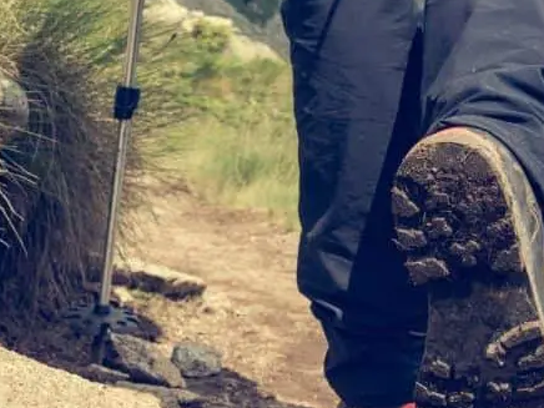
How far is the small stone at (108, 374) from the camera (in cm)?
349.0
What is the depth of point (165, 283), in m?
4.500
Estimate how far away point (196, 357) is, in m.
3.801
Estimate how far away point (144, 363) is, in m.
3.629
